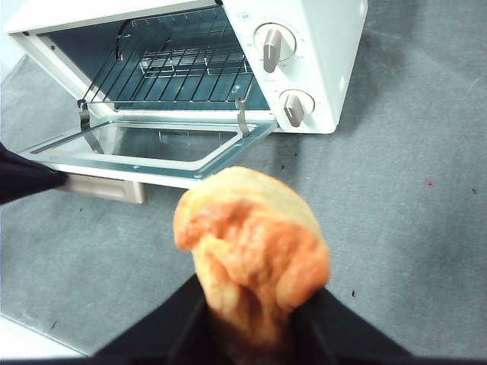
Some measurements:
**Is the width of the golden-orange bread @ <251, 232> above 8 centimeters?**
no

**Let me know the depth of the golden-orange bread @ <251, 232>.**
8.2 centimeters

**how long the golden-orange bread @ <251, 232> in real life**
4.9 centimeters

